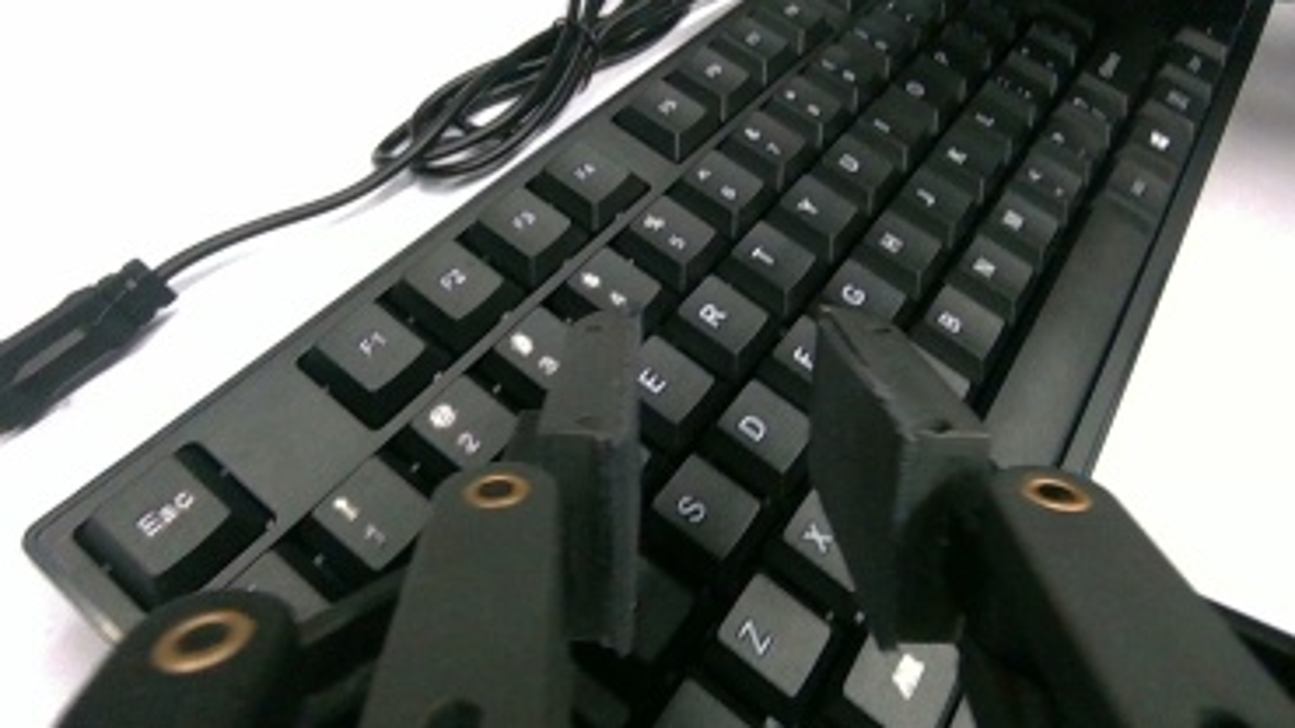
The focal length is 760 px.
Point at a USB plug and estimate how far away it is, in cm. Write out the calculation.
Position in the image: (40, 365)
Edges: (16, 333), (57, 398)
Span in the image = sqrt((57 - 16)^2 + (398 - 333)^2) = 77 px
True span: about 1.3 cm
Depth = focal length * true span / span in the image = 760 * 1.3 / 77 = 12.8 cm
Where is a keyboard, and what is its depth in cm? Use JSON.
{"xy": [915, 145], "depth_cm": 18.4}
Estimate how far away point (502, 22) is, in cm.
21.8
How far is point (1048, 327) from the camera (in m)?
0.159
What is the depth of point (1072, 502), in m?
0.067
